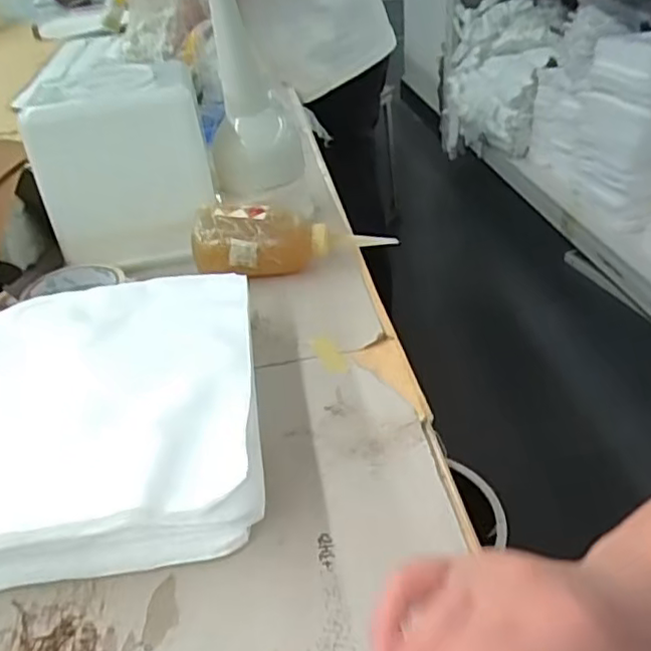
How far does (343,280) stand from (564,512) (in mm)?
1611

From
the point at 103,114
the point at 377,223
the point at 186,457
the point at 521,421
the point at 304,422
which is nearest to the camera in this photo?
the point at 186,457

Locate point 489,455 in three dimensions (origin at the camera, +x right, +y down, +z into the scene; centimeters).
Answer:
(48.7, 38.6, 195.8)

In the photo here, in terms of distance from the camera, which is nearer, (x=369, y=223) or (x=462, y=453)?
(x=369, y=223)

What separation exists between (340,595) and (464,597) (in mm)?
110

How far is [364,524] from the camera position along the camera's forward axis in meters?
0.364

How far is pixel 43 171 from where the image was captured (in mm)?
577

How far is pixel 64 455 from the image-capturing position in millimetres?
376

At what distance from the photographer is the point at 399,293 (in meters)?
1.842

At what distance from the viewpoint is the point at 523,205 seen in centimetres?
207.0

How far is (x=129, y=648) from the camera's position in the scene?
1.044ft

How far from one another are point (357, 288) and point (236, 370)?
0.574 feet

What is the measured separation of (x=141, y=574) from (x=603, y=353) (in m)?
1.875

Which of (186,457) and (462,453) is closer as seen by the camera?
(186,457)

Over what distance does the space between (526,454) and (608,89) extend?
3.417ft

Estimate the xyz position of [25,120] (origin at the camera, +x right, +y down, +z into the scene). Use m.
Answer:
(-0.254, -0.174, 0.559)

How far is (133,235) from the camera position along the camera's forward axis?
0.617 m

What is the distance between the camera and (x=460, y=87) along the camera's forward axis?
8.477 ft

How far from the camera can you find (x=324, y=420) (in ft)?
1.430

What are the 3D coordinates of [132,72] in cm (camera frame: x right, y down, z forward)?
(-17.9, -23.4, 61.0)

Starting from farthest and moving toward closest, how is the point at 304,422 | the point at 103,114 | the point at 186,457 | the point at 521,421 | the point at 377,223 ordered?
the point at 521,421
the point at 377,223
the point at 103,114
the point at 304,422
the point at 186,457

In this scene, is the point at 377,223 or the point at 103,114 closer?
the point at 103,114

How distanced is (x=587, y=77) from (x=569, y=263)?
547 millimetres
